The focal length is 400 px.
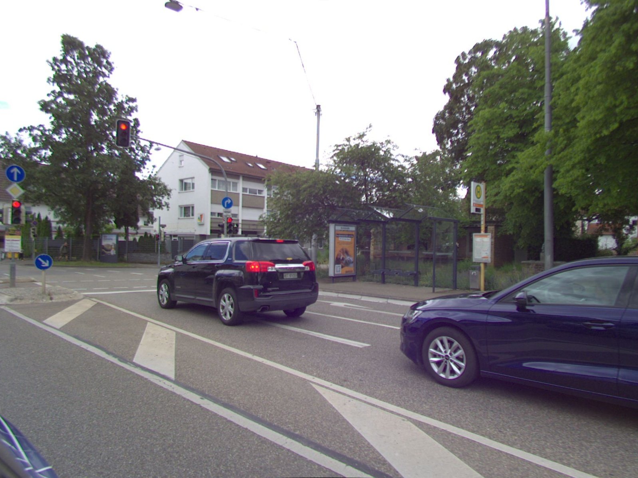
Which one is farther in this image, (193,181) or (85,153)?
(193,181)

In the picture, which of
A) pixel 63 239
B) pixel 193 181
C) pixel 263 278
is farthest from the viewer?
pixel 193 181

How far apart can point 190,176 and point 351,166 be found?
30.7m

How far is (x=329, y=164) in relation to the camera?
18.4 meters

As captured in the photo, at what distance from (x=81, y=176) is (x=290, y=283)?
28943 mm

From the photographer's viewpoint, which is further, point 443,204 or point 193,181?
point 193,181

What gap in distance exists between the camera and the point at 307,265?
7.98 metres

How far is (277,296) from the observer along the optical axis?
737 cm

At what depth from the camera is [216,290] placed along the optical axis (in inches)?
305

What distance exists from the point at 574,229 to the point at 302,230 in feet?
52.0

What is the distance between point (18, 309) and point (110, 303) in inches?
78.6

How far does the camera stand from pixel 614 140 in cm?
1162

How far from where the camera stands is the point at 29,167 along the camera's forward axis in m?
31.2

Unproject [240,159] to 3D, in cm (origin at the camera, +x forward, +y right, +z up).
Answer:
(5027, -986, 967)

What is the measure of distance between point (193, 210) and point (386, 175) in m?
30.8

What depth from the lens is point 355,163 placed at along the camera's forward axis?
55.5 feet

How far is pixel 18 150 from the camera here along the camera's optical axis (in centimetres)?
2989

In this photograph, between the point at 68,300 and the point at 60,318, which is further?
the point at 68,300

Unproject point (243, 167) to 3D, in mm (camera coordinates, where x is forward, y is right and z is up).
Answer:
(48044, -9126, 8359)

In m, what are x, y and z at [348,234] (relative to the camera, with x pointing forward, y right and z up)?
(16.03, 1.20, 0.20)

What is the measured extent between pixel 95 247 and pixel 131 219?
417 centimetres

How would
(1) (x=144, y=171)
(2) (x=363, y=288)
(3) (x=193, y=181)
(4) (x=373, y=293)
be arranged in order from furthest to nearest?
(3) (x=193, y=181) → (1) (x=144, y=171) → (2) (x=363, y=288) → (4) (x=373, y=293)

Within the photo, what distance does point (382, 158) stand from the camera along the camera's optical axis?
19.0m
